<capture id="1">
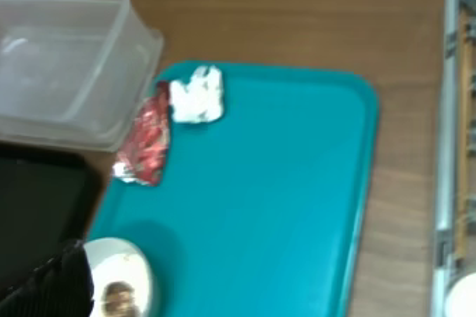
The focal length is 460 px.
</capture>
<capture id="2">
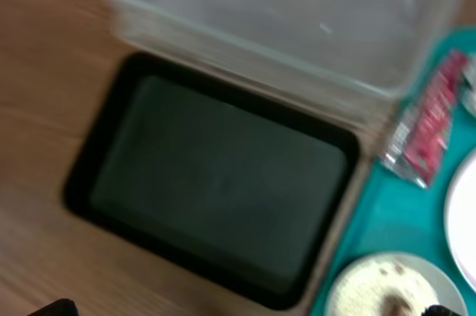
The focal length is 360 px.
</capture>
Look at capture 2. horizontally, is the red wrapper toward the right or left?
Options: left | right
right
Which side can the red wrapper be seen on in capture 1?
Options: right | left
left
